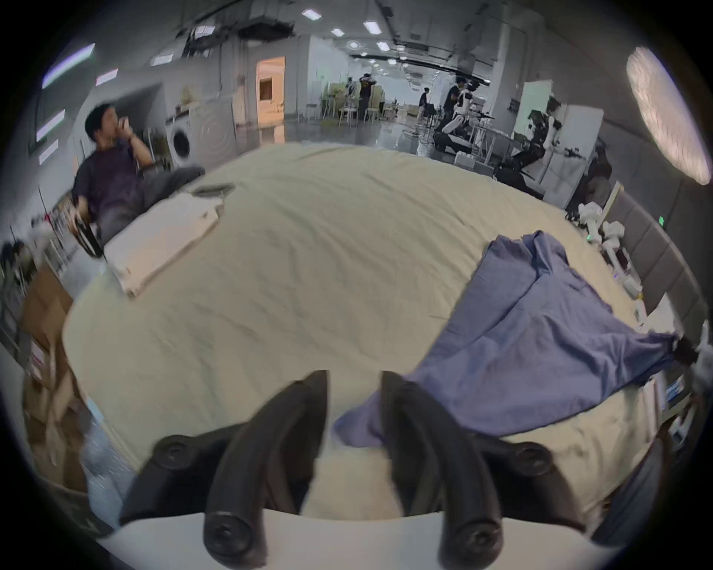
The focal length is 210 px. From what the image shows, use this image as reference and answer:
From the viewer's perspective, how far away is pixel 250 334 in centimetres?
22.2

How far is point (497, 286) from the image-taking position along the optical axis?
0.939 ft

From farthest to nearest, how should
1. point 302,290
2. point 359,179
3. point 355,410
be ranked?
point 359,179, point 302,290, point 355,410

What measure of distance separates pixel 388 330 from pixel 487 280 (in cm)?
19.1

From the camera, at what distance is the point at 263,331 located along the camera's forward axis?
22.7cm

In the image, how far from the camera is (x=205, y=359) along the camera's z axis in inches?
7.63

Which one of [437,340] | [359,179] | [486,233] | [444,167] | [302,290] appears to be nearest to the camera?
[437,340]

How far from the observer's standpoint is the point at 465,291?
28.5cm

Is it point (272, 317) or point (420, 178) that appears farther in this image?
point (420, 178)

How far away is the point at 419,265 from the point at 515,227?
390mm

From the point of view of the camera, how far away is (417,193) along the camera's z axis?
0.50 metres

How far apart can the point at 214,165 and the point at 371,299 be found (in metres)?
2.44

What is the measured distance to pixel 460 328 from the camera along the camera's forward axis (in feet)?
0.79

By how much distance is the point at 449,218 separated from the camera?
430 millimetres

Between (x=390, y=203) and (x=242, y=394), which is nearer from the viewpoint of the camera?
(x=242, y=394)

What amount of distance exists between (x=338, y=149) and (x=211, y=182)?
514 millimetres

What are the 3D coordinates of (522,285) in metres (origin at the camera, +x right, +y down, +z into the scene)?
(0.281, -0.001, 0.287)

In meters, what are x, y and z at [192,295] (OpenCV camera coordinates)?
(-0.242, 0.015, 0.248)

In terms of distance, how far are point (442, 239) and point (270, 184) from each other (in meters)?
0.45

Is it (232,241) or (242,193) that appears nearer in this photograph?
(232,241)

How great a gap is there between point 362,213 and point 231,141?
7.843 feet

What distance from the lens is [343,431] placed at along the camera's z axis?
0.527ft

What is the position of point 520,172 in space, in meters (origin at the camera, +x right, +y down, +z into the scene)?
(1.985, -1.374, 1.801)
